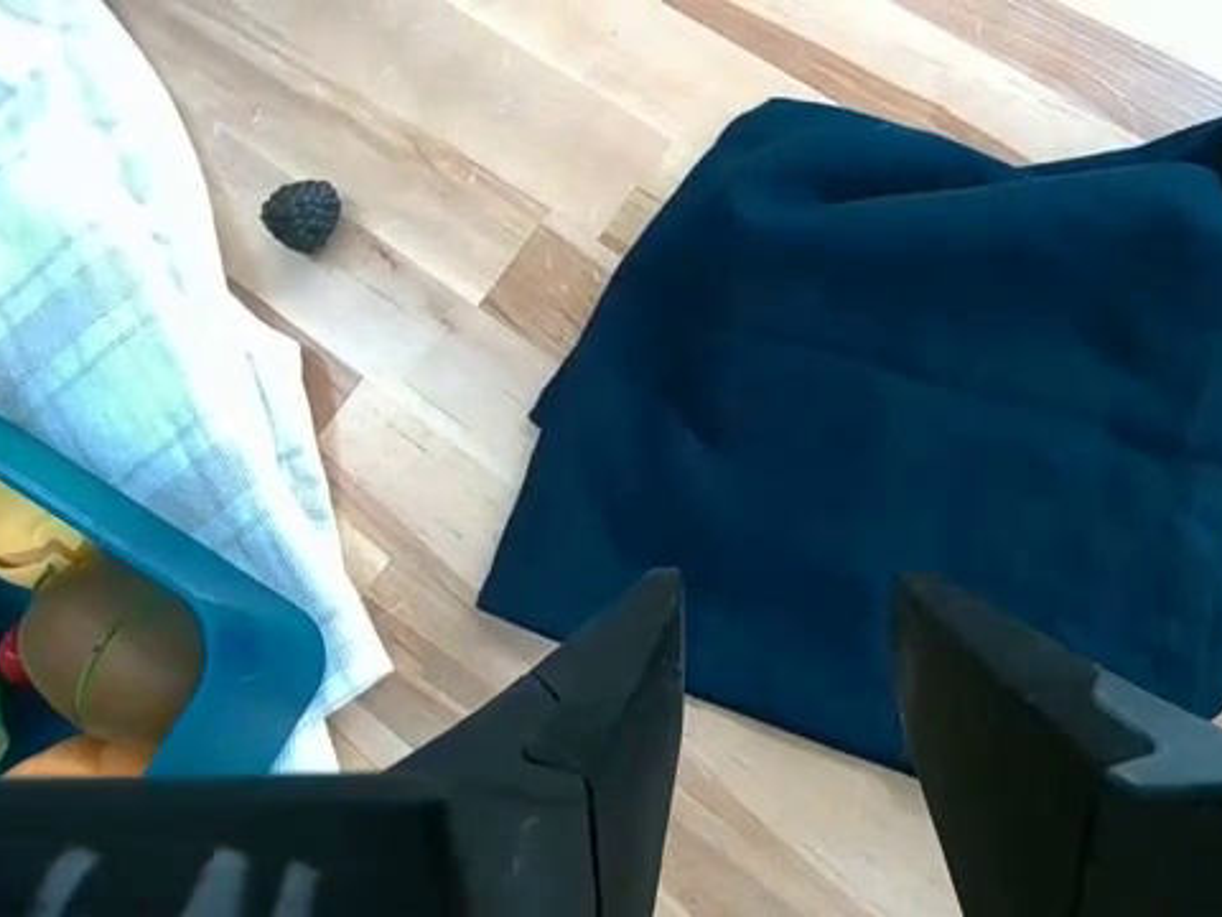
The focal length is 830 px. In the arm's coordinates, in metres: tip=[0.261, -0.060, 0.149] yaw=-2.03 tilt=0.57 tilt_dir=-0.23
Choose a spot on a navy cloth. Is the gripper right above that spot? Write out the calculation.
Navy cloth: at (958, 408)
Spot straight below the gripper: (823, 615)
Gap right in the picture: about 0.043 m
Gap up in the picture: about 0.064 m
Picture right, in the arm's axes = (cos(yaw), sin(yaw)) = (cos(-2.03), sin(-2.03)) = (-0.443, -0.896)
Picture up, in the arm's axes = (-sin(yaw), cos(yaw)) = (0.896, -0.443)
Move = gap right * picture right + gap up * picture up = 0.043 * (-0.443, -0.896) + 0.064 * (0.896, -0.443) = (0.038, -0.067) m
Goal = tip + move = (0.261, -0.060) + (0.038, -0.067) = (0.299, -0.127) m
Length of the move = sqrt(0.038^2 + (-0.067)^2) = 0.077 m
Lined up (within 0.02 m)? 0.077 >= 0.02, so no
